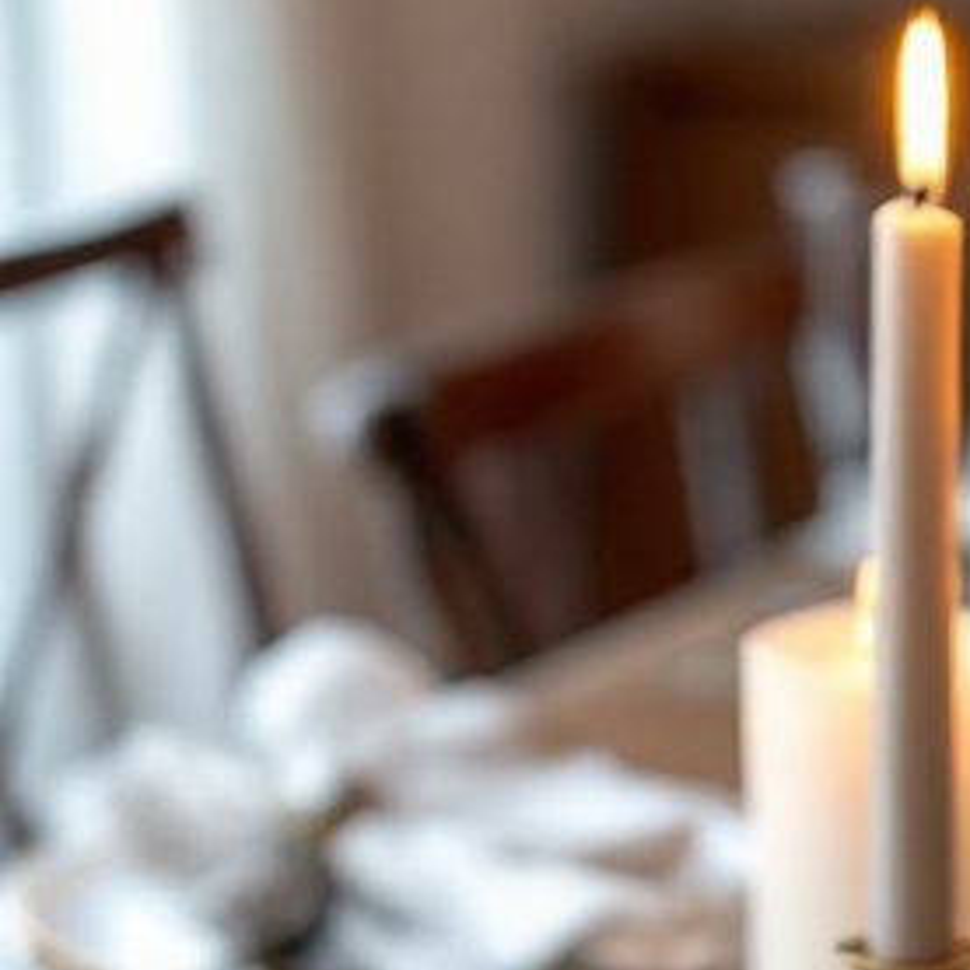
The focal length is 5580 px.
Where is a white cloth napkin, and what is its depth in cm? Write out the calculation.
Pixel: (407, 856)
Endpoints: (61, 779), (737, 929)
Apparent size = √((737 − 61)² + (929 − 779)²) = 692 px
Real size ≈ 20.3 cm
Depth = focal length × real size ÷ apparent size = 5580 × 20.3 ÷ 692 = 163.7 cm
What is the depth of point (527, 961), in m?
1.562
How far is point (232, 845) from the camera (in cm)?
164.6
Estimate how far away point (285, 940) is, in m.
1.636
